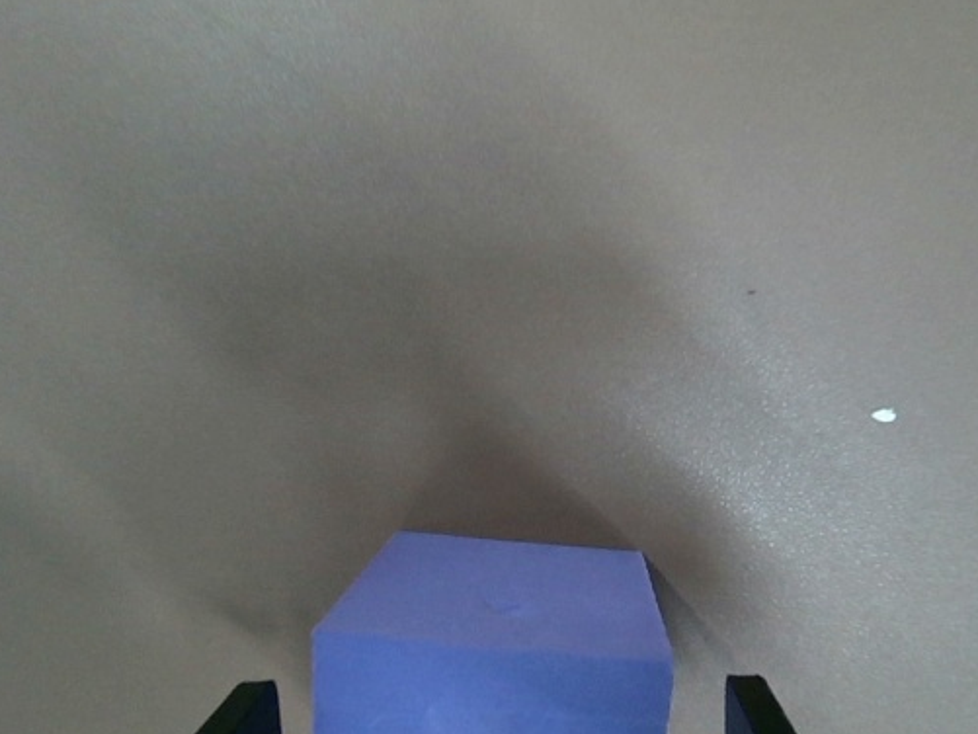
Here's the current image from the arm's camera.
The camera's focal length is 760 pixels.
the light blue block fingertip range:
5cm
